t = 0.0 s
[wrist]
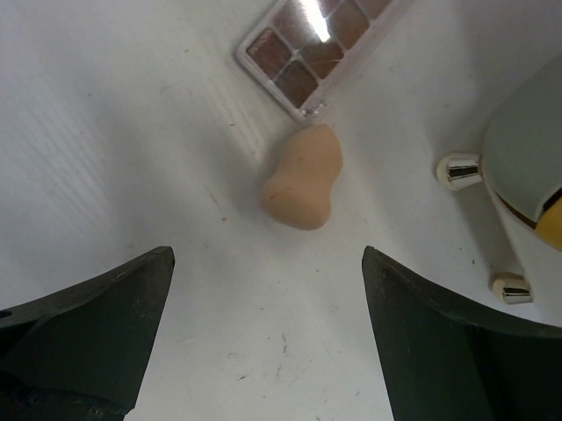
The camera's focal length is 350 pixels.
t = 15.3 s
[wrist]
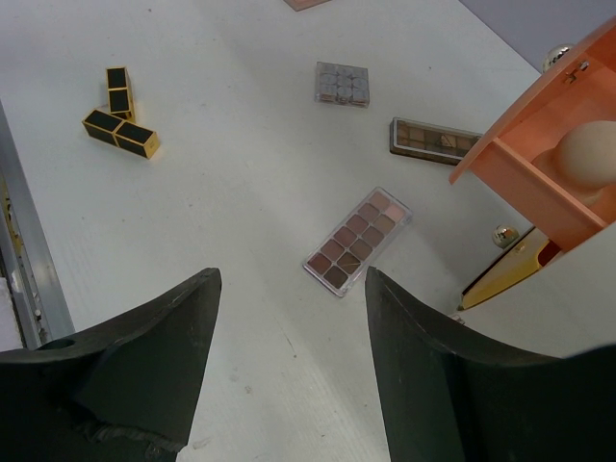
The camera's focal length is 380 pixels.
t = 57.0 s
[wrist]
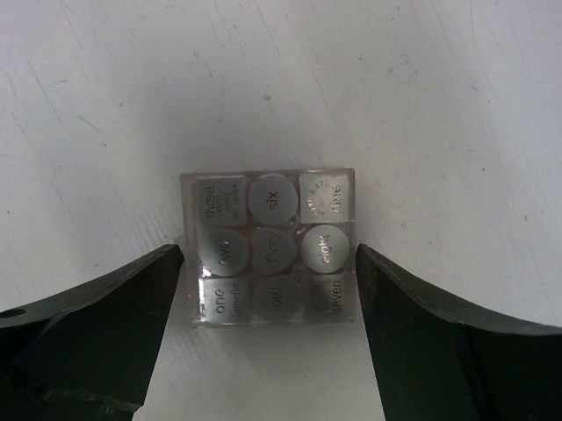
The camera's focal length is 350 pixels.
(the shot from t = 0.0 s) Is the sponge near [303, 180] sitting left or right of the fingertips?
right

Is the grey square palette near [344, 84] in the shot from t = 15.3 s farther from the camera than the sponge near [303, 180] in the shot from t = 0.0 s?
yes

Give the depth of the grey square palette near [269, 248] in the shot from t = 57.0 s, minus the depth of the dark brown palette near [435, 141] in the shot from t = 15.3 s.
-13.1 inches

